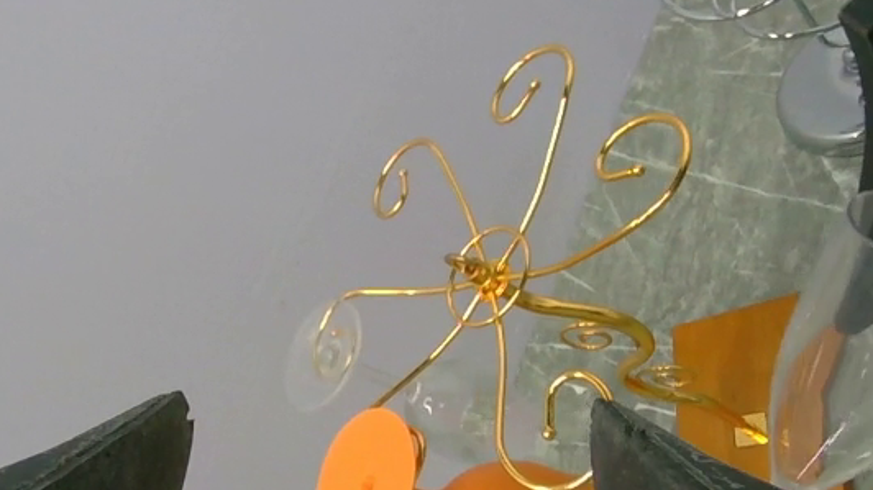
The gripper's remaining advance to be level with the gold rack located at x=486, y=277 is 17.4 centimetres.
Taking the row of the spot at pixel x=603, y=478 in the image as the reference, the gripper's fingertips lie above it.
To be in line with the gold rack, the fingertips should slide 4.2 centimetres to the right.
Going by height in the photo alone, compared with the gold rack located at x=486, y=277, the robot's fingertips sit lower.
